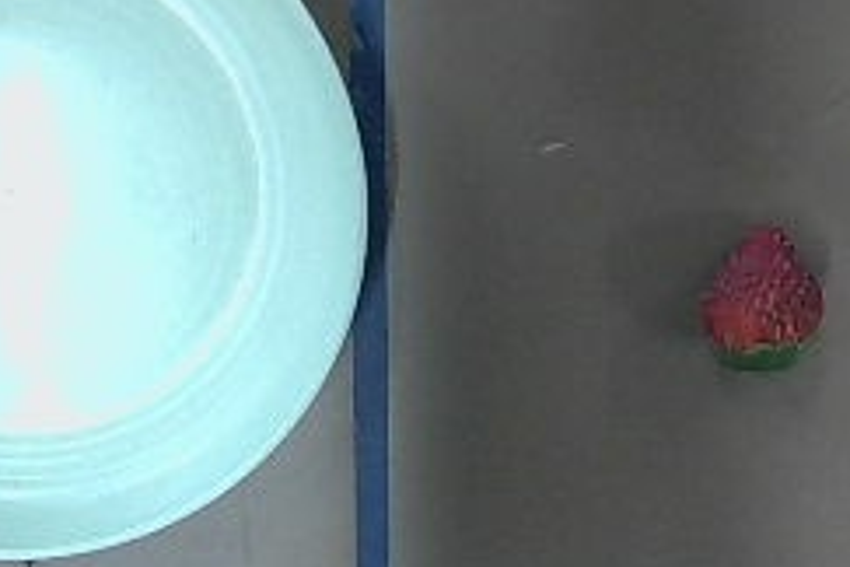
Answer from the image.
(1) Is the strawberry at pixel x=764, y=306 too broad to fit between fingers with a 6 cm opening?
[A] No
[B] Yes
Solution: A
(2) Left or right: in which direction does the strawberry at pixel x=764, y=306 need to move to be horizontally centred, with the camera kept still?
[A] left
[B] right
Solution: A
